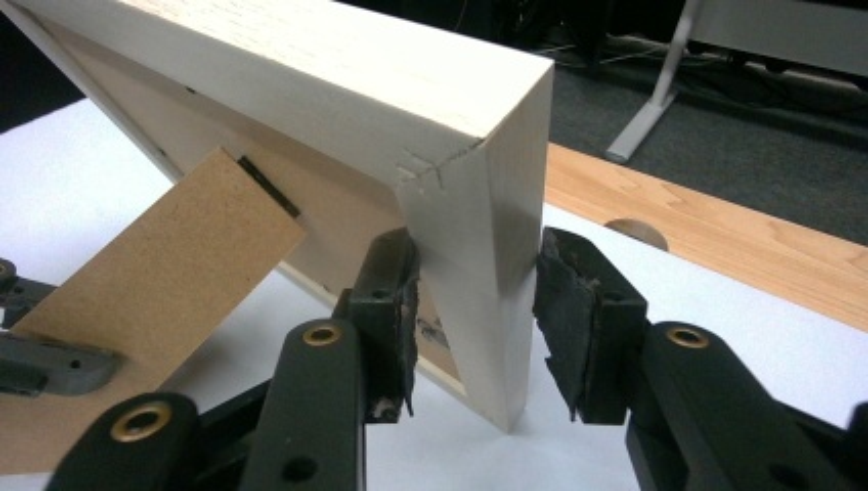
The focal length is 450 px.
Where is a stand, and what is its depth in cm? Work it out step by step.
Position in the image: (154, 277)
Opposite edges: (81, 269), (172, 374)
Size in the image = sqrt((172 - 81)^2 + (374 - 269)^2) = 139 px
Real size ≈ 5.4 cm
Distance = focal length * real size / size in the image = 450 * 5.4 / 139 = 17.5 cm
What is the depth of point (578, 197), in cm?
36.6
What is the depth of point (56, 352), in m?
0.155
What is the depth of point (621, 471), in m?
0.208
